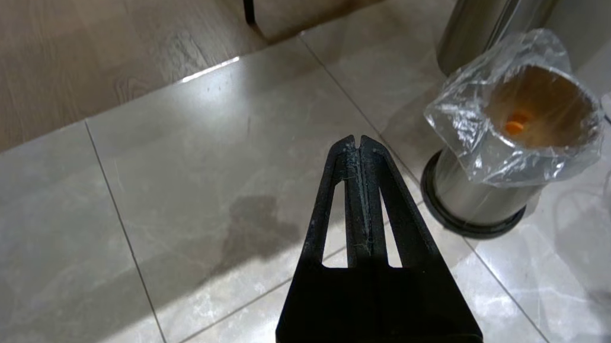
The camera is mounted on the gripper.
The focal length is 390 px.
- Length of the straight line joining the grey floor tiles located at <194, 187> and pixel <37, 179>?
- about 36.4 cm
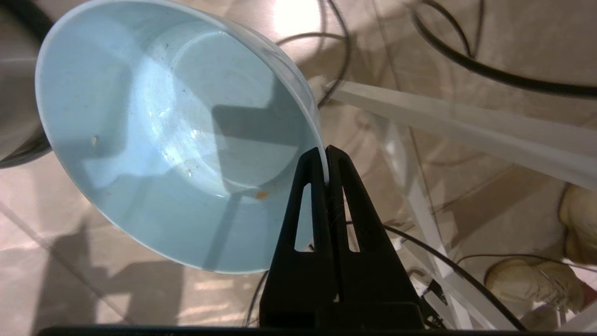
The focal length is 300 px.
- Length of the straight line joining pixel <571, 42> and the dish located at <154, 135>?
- about 78.5 cm
